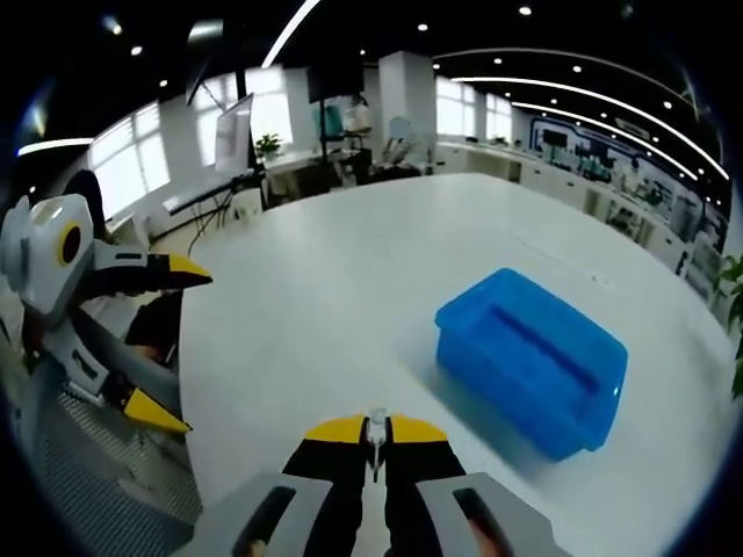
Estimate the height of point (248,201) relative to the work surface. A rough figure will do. Its height is 0.06 m.
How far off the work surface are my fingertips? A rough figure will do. The tips are 0.05 m up.
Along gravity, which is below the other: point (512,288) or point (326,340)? It's point (326,340).
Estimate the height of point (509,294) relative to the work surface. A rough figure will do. Its height is 0.03 m.
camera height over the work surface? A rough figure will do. The camera is at 0.18 m.
